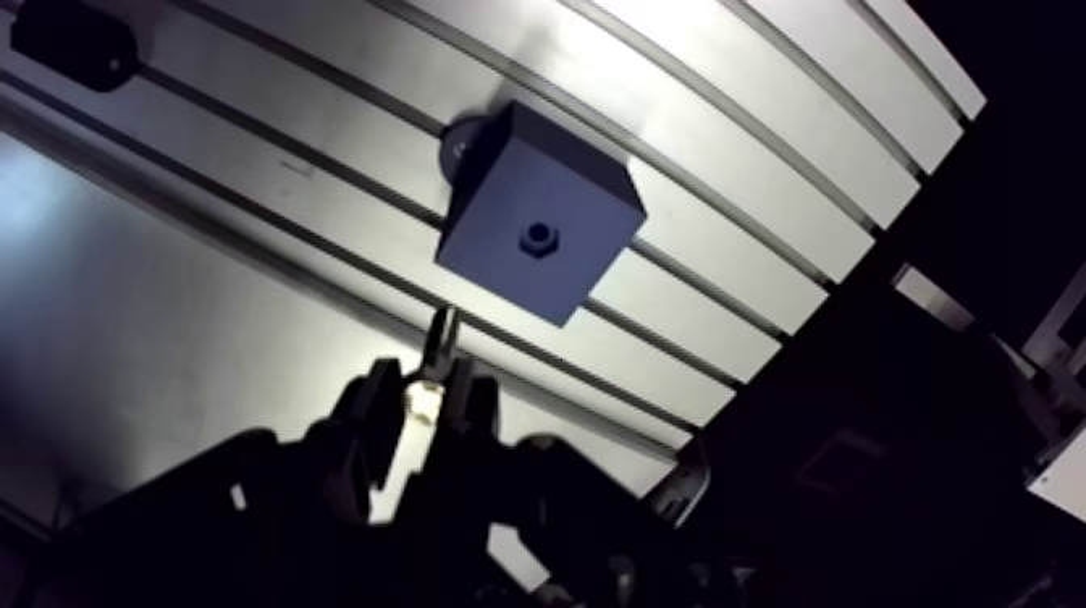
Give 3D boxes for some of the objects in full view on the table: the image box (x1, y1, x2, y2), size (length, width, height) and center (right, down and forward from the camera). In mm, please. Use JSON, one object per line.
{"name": "blue-gray box", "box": [436, 102, 646, 325], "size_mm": [80, 77, 71], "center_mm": [-4, -54, 317]}

